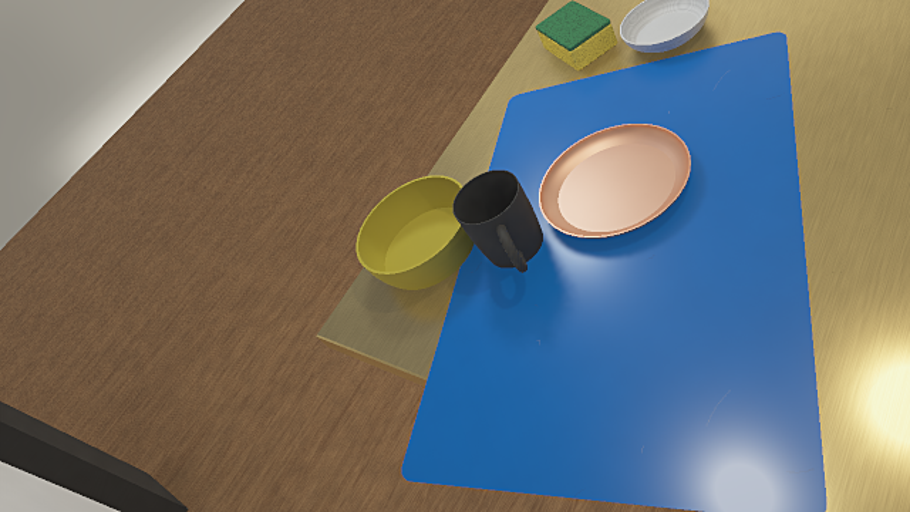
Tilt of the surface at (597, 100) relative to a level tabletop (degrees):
0
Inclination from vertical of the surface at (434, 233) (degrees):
90
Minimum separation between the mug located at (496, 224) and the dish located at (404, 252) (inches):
0.2
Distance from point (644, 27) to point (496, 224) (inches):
15.0
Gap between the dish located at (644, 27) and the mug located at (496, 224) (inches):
10.0
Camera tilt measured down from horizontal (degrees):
41
